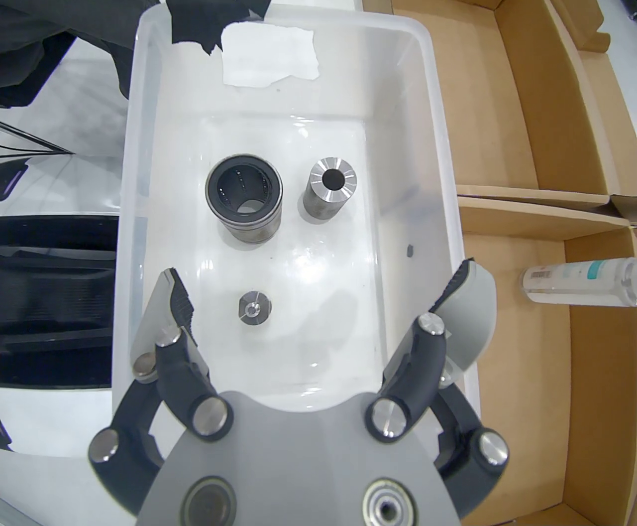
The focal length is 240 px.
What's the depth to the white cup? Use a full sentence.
I don't see a white cup.
Determine whether the black-rimmed cylindrical bearing is positioned at a distance of less than 140 mm from the camera.
no
